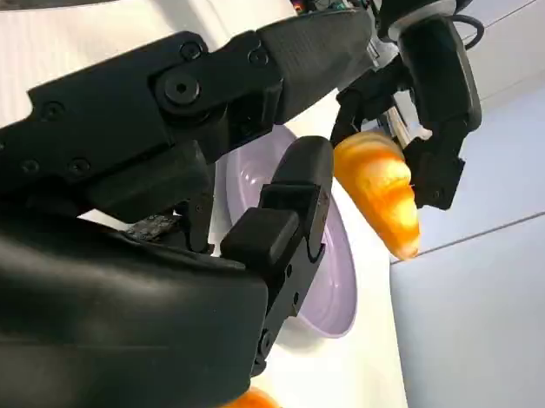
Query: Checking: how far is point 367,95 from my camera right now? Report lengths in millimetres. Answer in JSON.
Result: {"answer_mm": 277}
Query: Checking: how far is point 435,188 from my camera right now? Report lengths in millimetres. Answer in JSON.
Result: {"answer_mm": 236}
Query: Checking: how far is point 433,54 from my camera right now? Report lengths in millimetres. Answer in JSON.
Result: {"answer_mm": 229}
